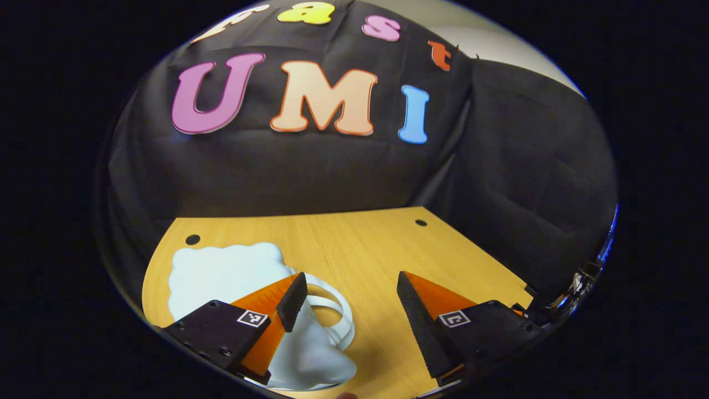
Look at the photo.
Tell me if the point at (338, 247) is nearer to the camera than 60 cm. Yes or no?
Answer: yes
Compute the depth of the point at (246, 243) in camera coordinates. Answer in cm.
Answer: 40.6 cm.
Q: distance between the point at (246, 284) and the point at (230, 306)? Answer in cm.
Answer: The distance is about 14.4 cm.
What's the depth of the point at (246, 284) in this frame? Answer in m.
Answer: 0.180 m from the camera.
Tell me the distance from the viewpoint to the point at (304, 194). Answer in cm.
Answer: Its depth is about 62.5 cm.
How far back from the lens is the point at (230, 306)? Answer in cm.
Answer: 6.6 cm or so.
